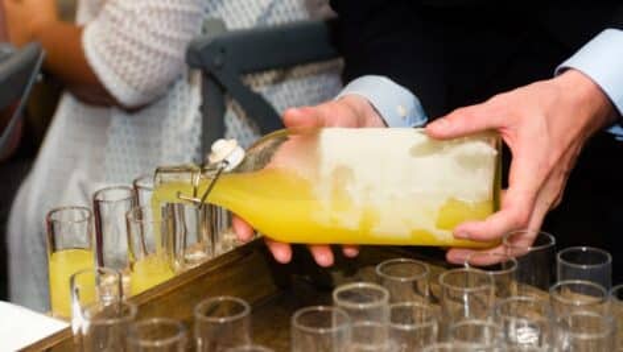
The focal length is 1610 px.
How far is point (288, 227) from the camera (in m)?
1.279
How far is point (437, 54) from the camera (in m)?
1.571
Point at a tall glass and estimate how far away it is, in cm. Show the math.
Pixel: (67, 252)
Opposite edges: (58, 317), (73, 207)
Size in the image = √((73 − 58)² + (317 − 207)²) = 111 px
Physical size ≈ 9.3 cm
Distance = focal length × physical size / size in the image = 1610 × 9.3 / 111 = 134.9 cm
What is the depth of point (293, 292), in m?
1.329
